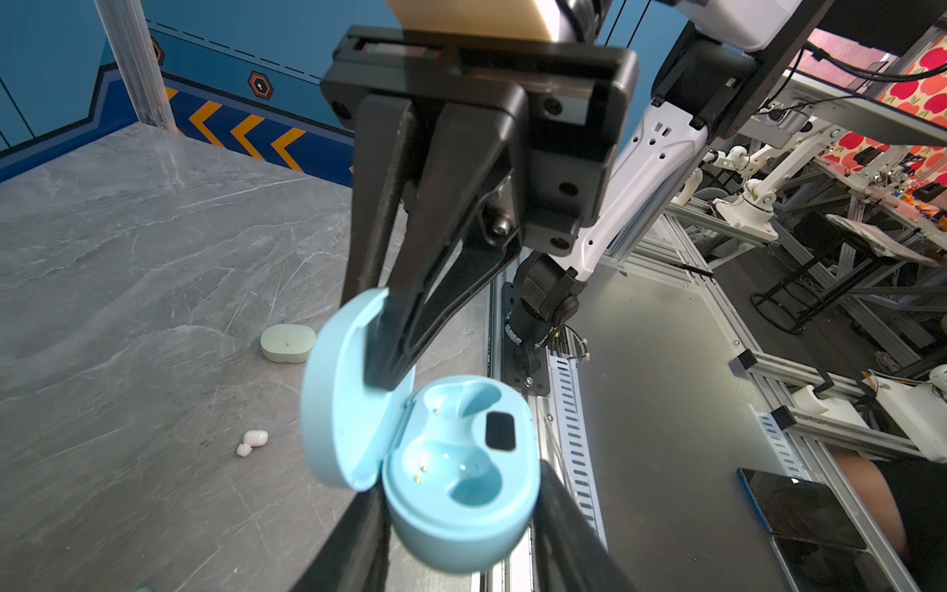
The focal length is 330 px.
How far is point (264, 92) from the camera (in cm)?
63.6
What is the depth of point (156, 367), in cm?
35.6
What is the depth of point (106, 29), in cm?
56.2
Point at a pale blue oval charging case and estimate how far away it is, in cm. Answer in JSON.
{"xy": [461, 488], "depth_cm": 8.3}
